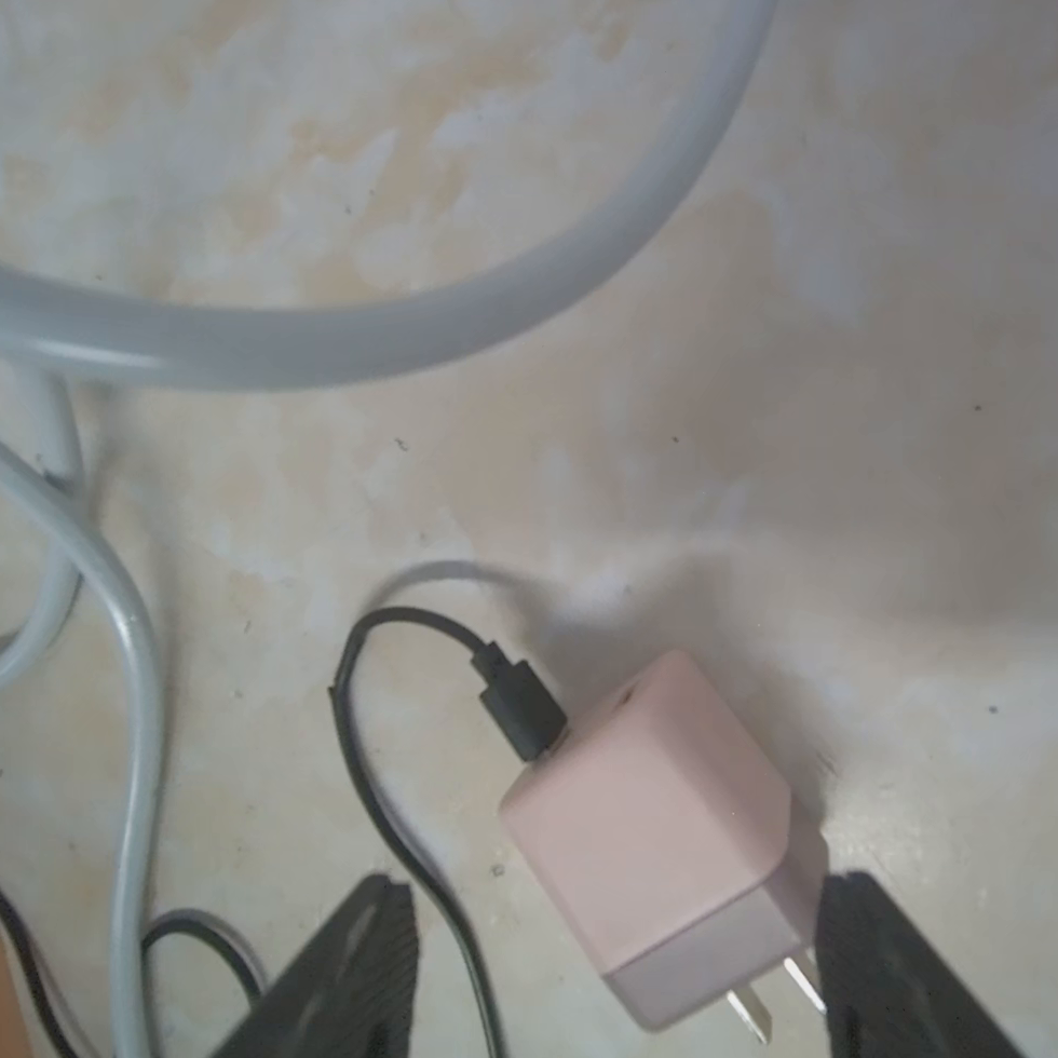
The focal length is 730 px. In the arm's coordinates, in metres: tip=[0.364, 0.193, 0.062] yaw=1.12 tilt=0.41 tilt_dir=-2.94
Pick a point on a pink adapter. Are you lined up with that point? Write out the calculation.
Pink adapter: at (658, 833)
Spot straight below the gripper: (652, 788)
Error right in the picture ~ 0.001 m
Error up in the picture ~ -0.006 m
Picture right, in the arm's axes = (cos(yaw), sin(yaw)) = (cos(1.12), sin(1.12)) = (0.436, 0.900)
Picture up, in the arm's axes = (-sin(yaw), cos(yaw)) = (-0.900, 0.436)
Move = error right * picture right + error up * picture up = 0.001 * (0.436, 0.900) + (-0.006) * (-0.900, 0.436) = (0.006, -0.002) m
New position = tip + move = (0.364, 0.193) + (0.006, -0.002) = (0.370, 0.191) m
Distance to move = sqrt(0.006**2 + (-0.002)**2) = 0.006 m
Lined up (within 0.02 m)? 0.006 < 0.02, so yes
